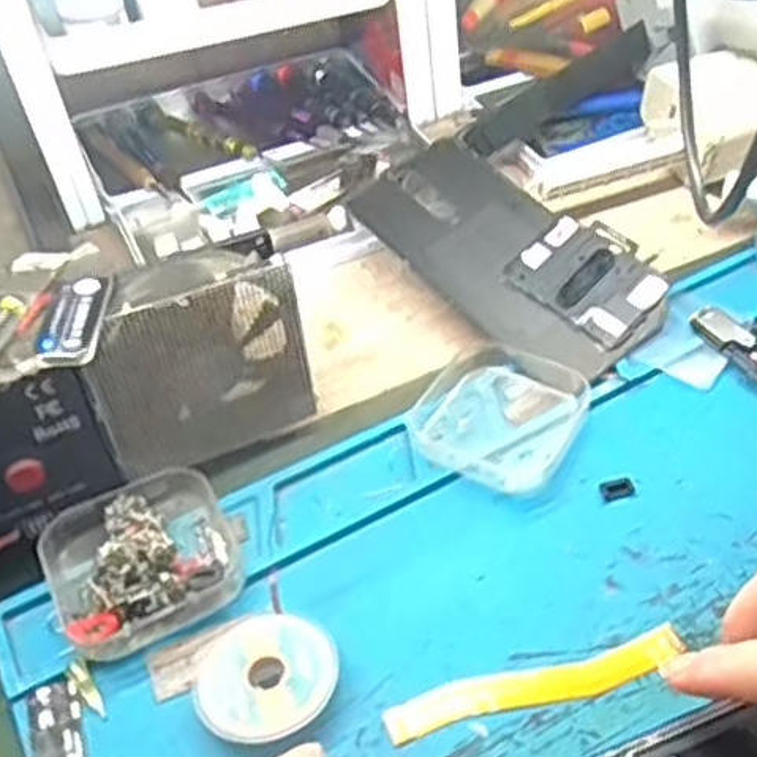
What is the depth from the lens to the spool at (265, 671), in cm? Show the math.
Edges: (194, 679), (339, 679)
True span across the line of sight ≈ 4.8 cm
Span in pixels = 339 - 194 = 145 px
Focal length ≈ 960 px
Depth = focal length · true span / span in pixels = 960 · 4.8 / 145 = 31.8 cm
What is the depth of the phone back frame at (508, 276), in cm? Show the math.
Edges: (372, 181), (650, 337)
True span across the line of sight ≈ 15.4 cm
Span in pixels = √((650 - 372)² + (337 - 181)²) = 319 px
Depth = focal length · true span / span in pixels = 960 · 15.4 / 319 = 46.3 cm
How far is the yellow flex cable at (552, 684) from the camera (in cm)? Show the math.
Edges: (384, 728), (685, 646)
True span across the line of sight ≈ 10.5 cm
Span in pixels = √((685 - 384)² + (728 - 646)²) = 312 px
Depth = focal length · true span / span in pixels = 960 · 10.5 / 312 = 32.3 cm
